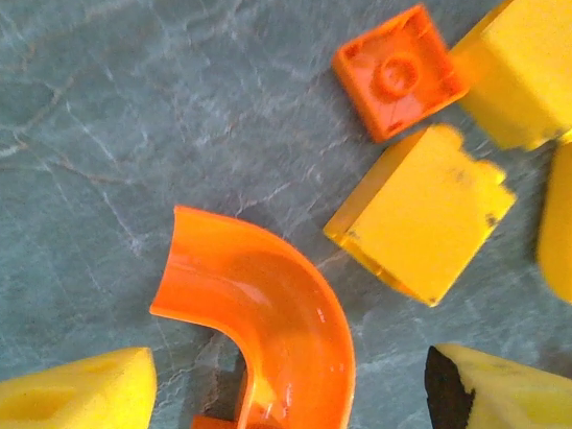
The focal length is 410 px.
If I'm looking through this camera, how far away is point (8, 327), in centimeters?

The camera is 13 cm from point (8, 327).

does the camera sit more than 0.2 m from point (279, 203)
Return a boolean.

false

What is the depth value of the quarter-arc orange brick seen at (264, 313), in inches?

Estimated at 5 in.

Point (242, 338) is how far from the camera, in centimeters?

It's 12 cm away.

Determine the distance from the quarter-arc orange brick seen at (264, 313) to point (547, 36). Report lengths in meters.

Around 0.11 m.

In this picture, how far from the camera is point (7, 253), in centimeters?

13 cm or so.

